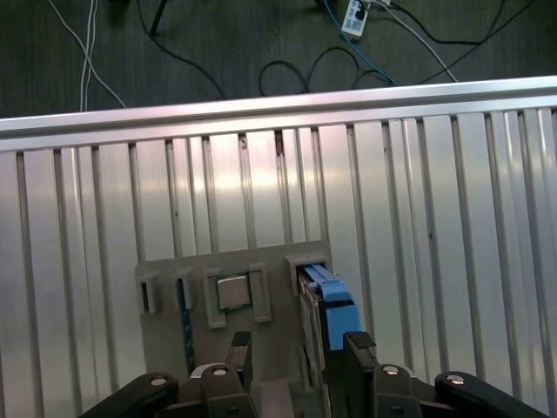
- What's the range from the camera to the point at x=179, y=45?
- 48.0 inches.
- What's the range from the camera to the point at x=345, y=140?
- 15.1 inches.
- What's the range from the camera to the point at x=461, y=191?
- 15.4 inches.
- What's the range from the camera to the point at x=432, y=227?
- 15.3 inches.
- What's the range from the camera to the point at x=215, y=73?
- 48.1 inches.
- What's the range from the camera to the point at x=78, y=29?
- 47.7 inches.
